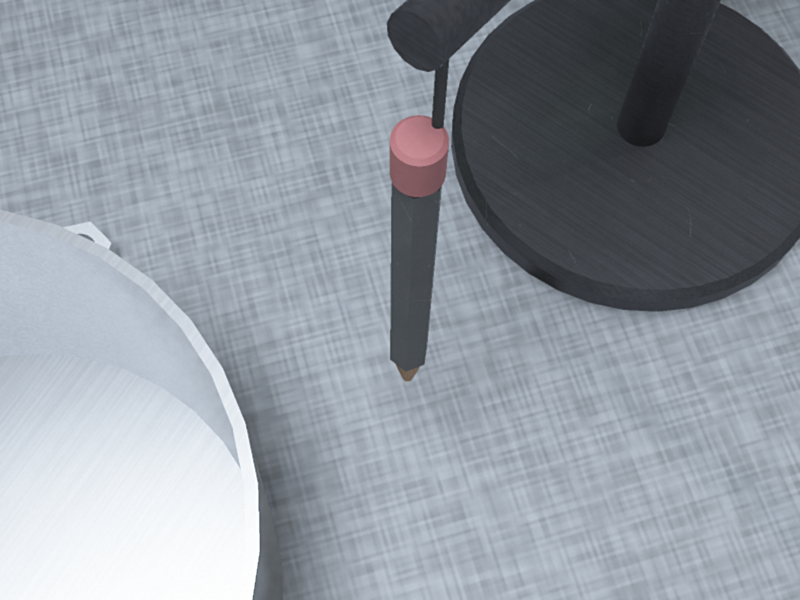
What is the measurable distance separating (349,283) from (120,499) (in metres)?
0.102

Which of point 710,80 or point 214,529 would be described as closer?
point 214,529

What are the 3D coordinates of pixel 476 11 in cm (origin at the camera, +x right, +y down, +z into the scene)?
(1.2, -4.4, 17.0)

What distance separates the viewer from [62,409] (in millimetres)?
356

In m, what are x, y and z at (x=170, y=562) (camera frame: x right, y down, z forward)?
(-0.069, 0.079, 0.338)

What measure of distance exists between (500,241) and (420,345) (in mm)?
102

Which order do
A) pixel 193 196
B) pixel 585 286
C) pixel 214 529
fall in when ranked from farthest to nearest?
1. pixel 193 196
2. pixel 585 286
3. pixel 214 529

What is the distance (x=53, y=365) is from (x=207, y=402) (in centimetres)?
7.1

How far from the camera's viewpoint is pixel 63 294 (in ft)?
1.035

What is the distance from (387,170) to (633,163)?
0.279 ft

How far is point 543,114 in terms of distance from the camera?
39.1cm

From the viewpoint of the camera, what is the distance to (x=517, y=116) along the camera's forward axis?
0.390 m

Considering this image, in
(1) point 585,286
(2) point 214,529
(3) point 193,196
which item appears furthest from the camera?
(3) point 193,196

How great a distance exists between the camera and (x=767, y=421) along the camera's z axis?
1.186ft

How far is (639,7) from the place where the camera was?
0.409 meters

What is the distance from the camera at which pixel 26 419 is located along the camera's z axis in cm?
35.5

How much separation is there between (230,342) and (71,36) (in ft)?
0.456

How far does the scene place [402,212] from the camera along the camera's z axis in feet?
0.720

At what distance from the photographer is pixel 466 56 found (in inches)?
16.41

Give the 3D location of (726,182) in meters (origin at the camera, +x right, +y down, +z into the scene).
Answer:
(0.111, -0.040, 0.381)

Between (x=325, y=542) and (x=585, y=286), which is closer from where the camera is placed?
(x=325, y=542)

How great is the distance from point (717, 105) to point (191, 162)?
0.186 m
